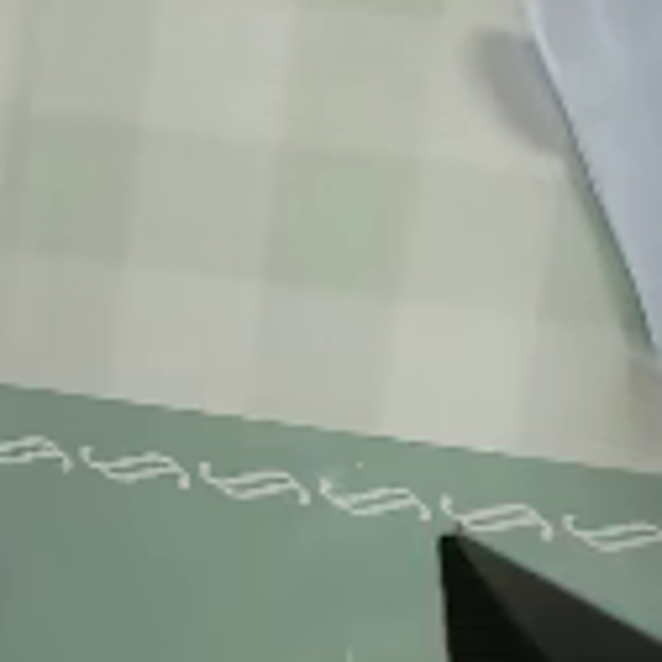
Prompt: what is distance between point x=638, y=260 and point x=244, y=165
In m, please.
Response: approximately 0.116m

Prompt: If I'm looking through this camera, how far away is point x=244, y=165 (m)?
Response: approximately 0.350m

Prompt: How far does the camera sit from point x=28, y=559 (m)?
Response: approximately 0.360m

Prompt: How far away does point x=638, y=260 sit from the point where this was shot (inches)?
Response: approximately 14.0in

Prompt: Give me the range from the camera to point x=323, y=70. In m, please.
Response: approximately 0.349m

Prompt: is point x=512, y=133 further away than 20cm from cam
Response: yes

